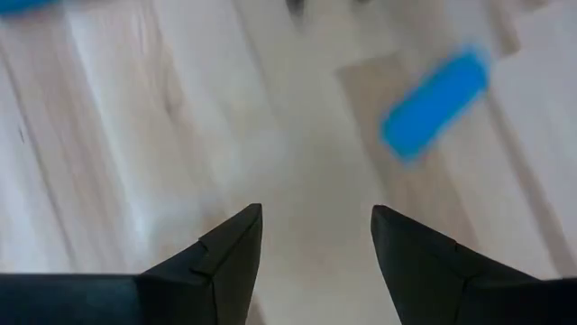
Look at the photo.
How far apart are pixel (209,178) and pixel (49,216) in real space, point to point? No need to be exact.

8 cm

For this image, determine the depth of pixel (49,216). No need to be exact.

14 cm

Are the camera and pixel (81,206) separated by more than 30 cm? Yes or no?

no

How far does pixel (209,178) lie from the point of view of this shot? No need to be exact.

15 cm

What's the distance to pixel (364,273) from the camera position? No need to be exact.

16 cm

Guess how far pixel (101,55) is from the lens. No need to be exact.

15 cm

